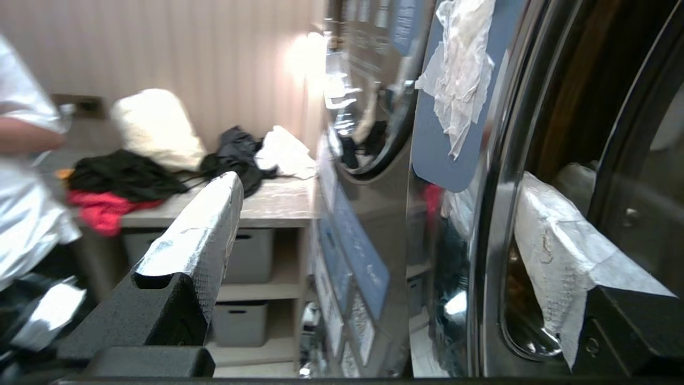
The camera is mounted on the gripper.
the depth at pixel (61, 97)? 51.0 in
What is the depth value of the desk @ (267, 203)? 49.5 in
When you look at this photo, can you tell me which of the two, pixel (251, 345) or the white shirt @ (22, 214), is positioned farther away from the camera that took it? pixel (251, 345)
